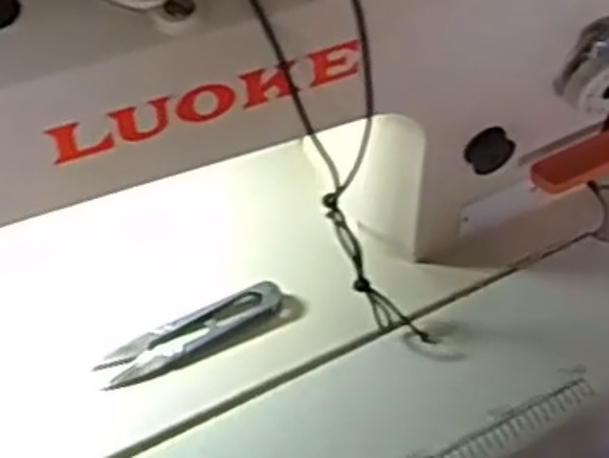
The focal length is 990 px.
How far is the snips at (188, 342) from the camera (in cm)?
52.3
